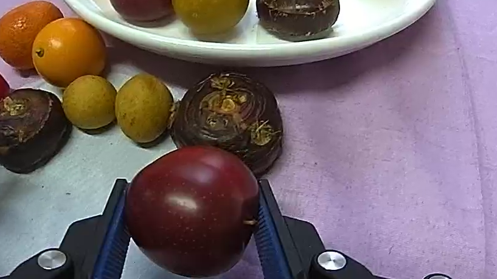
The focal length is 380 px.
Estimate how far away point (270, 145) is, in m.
0.14
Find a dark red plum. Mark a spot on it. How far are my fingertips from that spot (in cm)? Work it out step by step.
Where the fingertips would meet: at (196, 198), depth: about 12.9 cm
Dark red plum: at (191, 218), depth: about 9.4 cm
Forward = object depth - fingertip depth = 9.4 - 12.9 = -3.5 cm
Right of the fingertips: about -0.2 cm
Down from the fingertips: about -0.4 cm
Straight-line distance = sqrt(forward^2 + right^2 + down^2) = sqrt((-3.5)^2 + (-0.2)^2 + (-0.4)^2) = 3.5 cm
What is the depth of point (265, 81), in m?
0.18
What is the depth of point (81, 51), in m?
0.17
